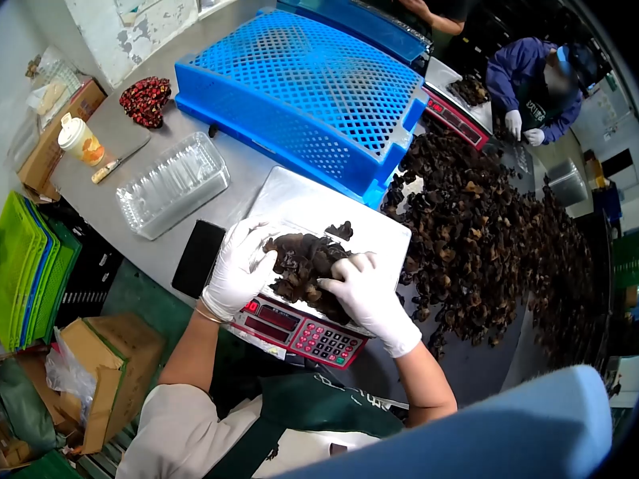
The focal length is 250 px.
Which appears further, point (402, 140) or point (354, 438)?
point (402, 140)

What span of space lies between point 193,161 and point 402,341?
0.501m

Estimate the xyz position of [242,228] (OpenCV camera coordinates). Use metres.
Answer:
(-0.100, -0.015, 0.309)

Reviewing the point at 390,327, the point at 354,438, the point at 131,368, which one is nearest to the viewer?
the point at 354,438

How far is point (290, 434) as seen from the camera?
0.197 metres

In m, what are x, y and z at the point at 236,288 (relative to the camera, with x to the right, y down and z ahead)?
(-0.101, 0.060, 0.283)

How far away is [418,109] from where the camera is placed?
1.614 ft

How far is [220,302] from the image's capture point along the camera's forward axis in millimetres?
277

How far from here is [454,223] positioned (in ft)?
1.728

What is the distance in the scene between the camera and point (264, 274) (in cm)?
30.7

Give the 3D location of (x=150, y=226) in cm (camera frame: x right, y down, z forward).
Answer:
(-32.8, -2.6, 39.7)

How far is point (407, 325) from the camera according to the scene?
1.045 ft

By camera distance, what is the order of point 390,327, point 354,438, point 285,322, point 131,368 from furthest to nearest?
1. point 131,368
2. point 285,322
3. point 390,327
4. point 354,438

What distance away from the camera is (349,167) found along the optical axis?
46.6 cm

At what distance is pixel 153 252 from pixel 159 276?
0.198 feet

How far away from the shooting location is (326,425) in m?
0.216

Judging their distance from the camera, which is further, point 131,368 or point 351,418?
point 131,368

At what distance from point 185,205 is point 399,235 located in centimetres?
42.3

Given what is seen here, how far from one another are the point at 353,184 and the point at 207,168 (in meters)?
0.309

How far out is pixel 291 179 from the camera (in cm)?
42.9

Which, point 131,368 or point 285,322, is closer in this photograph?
point 285,322

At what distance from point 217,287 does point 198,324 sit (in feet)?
0.199

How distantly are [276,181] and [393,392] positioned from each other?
547 mm
